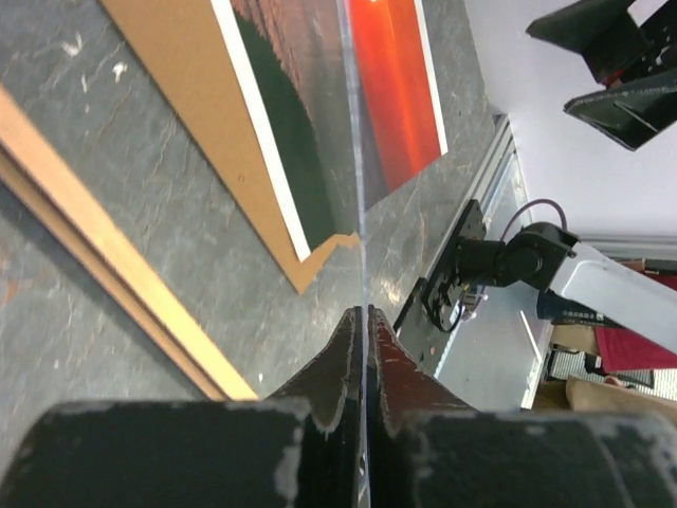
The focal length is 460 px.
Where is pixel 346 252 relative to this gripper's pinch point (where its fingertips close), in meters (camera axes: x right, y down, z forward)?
(0.000, -0.020, 0.295)

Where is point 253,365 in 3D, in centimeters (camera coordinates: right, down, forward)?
(-6.5, 8.6, 36.0)

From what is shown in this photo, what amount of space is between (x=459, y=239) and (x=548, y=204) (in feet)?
1.120

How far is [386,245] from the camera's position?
1.632ft

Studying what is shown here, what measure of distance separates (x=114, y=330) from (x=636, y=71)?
17.98 inches

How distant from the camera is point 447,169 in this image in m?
0.606

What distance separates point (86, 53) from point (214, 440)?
0.933 feet

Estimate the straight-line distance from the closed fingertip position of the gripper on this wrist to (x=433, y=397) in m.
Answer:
0.074

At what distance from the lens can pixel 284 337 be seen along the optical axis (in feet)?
1.261

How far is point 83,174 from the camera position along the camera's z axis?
25.9cm

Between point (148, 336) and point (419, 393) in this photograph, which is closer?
point (419, 393)

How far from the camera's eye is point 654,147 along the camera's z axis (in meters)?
0.687

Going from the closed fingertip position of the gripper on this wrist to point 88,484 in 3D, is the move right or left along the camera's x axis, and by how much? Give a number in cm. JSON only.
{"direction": "left", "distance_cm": 2.5}

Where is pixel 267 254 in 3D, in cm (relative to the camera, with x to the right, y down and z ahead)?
(-5.5, 0.0, 36.6)

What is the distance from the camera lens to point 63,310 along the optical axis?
25.5 cm

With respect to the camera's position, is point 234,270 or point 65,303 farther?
point 234,270

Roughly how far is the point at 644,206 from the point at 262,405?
914 mm

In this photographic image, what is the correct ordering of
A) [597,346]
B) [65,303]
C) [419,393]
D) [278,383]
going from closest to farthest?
[419,393], [65,303], [278,383], [597,346]

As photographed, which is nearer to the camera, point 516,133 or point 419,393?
point 419,393

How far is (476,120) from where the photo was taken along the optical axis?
0.668m

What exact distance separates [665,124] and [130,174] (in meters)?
0.392

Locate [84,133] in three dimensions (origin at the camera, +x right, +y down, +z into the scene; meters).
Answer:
(-0.138, -0.065, 0.258)

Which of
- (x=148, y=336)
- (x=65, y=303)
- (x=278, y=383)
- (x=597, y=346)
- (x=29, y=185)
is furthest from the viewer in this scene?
(x=597, y=346)

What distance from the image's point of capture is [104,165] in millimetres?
267

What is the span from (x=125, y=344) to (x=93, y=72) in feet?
0.510

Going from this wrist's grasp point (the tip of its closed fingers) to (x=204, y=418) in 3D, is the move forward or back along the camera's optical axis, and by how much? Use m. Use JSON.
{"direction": "back", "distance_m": 0.115}

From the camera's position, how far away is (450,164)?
0.609m
